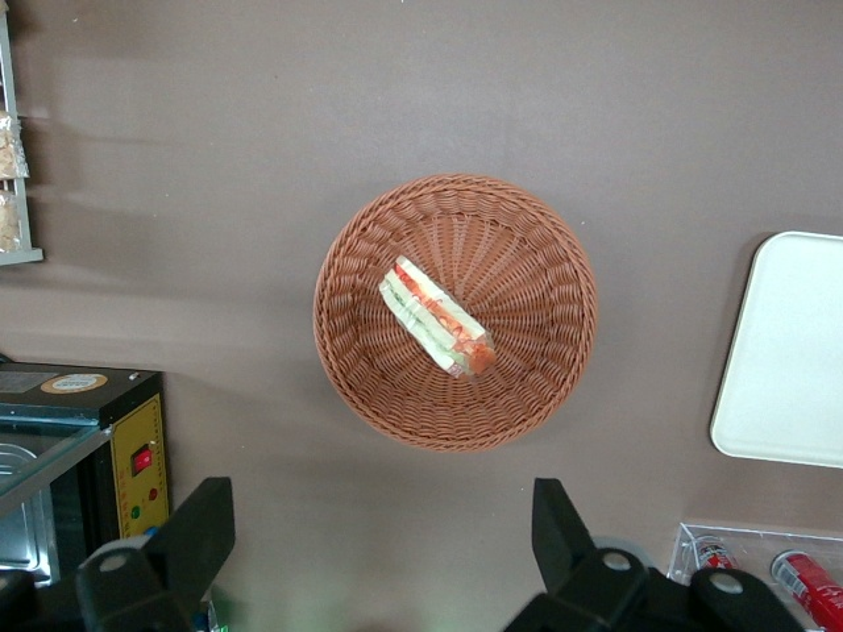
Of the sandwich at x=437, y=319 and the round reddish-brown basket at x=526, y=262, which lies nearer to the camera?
The sandwich.
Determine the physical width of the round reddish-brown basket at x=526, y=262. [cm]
29.3 centimeters.
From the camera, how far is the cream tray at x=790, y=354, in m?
0.583 meters.
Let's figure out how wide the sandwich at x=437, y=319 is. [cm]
5.3 centimeters.
